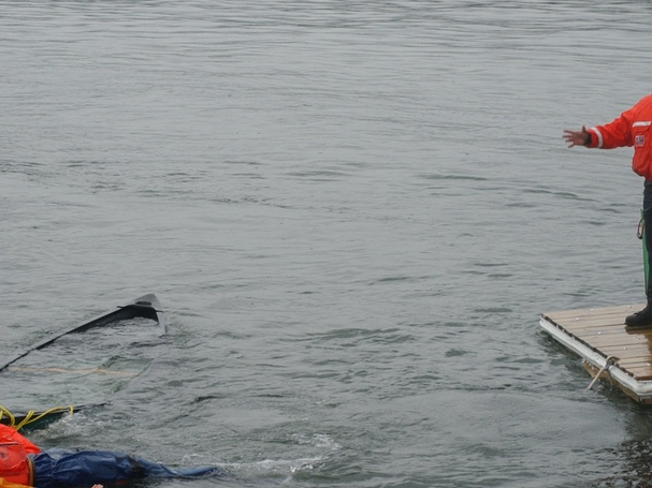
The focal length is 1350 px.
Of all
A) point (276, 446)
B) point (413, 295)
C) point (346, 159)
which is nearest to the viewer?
point (276, 446)

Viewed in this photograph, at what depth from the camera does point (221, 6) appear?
161ft

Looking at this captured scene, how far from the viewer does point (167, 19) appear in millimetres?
45551

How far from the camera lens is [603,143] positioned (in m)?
13.9

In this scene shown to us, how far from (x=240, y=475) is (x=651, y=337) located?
4.71 meters

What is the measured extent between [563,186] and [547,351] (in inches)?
348

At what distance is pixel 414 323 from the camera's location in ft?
55.2

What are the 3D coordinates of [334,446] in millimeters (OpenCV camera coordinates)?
(84, 1987, 13192)

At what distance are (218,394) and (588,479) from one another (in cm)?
428

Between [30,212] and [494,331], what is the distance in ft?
31.3

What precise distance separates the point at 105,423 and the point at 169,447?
0.95 meters

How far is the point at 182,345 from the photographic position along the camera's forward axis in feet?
53.4

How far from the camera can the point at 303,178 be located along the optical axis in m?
24.8

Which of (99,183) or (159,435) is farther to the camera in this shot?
(99,183)

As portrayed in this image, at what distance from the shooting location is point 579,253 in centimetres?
1976

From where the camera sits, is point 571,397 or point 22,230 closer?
point 571,397

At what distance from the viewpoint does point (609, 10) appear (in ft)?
153

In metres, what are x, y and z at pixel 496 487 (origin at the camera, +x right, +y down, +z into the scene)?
(1.57, 2.25, 12.37)

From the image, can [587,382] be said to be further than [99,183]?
No

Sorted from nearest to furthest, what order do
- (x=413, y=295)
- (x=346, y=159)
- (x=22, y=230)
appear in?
(x=413, y=295), (x=22, y=230), (x=346, y=159)

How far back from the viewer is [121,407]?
14.3 meters

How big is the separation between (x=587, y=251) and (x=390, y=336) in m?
4.75

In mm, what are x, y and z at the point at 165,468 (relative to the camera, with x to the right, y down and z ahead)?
(-1469, 2062, 12409)
